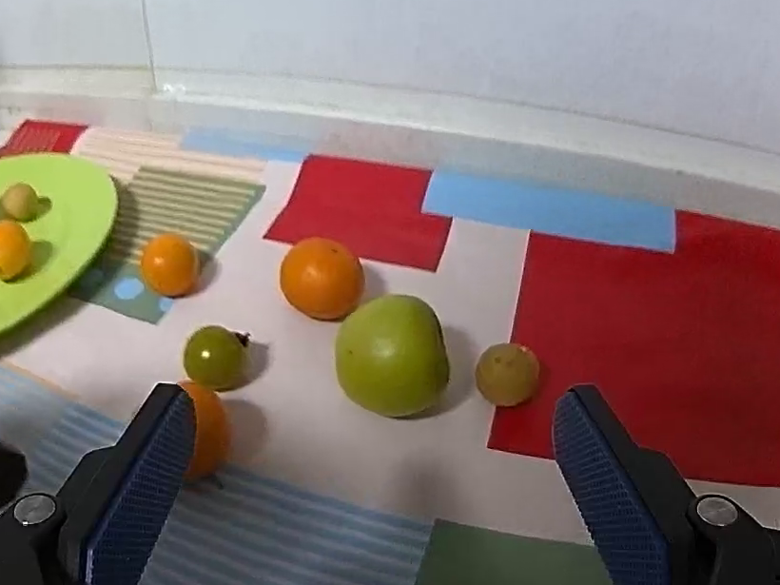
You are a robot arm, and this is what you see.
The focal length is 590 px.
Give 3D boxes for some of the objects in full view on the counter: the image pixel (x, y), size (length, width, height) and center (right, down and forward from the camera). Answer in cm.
1. green apple: [391, 359]; [4.0, 3.5, 4.4]; [0.0, 3.3, 23.6] cm

